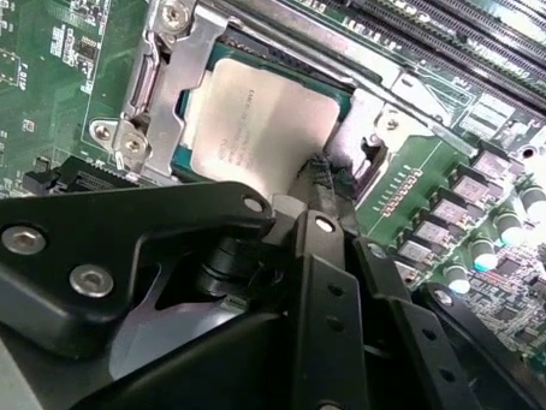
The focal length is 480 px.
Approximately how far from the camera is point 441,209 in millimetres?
157

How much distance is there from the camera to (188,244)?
0.099 metres

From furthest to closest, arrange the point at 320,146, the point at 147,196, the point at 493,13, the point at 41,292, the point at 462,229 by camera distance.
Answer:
the point at 462,229, the point at 320,146, the point at 493,13, the point at 147,196, the point at 41,292

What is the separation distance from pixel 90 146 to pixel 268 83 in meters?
0.074

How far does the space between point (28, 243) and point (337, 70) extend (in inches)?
3.76

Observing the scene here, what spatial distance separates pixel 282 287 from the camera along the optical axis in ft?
0.323

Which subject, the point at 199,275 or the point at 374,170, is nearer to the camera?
the point at 199,275

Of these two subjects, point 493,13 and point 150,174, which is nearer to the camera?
point 493,13

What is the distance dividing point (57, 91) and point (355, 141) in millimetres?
99

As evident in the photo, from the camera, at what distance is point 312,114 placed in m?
0.140

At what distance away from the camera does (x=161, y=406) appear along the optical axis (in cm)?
6.3

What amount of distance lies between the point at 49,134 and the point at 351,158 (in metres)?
0.106

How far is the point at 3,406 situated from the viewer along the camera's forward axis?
0.228ft

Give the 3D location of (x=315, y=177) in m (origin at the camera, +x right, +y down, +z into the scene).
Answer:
(0.013, -0.008, 0.144)

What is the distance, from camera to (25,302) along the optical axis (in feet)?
0.222

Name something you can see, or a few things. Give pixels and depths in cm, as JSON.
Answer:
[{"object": "silver cpu cover", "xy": [161, 69], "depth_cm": 14.3}]

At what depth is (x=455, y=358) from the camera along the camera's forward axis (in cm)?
8.7

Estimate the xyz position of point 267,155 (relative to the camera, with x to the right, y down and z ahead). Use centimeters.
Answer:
(-0.2, -1.5, 15.1)
